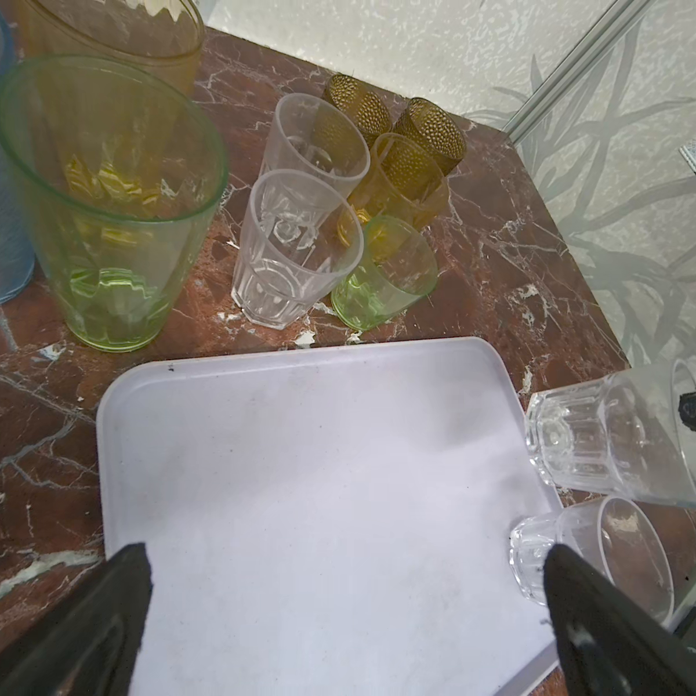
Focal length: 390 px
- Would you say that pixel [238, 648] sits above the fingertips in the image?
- No.
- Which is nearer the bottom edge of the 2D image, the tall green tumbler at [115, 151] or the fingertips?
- The fingertips are closer to the bottom edge than the tall green tumbler at [115, 151].
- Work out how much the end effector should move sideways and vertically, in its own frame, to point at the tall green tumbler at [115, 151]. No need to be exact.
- Go 12 centimetres left and 8 centimetres up.
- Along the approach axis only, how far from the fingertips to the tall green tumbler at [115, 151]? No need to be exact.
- About 16 centimetres along the axis.
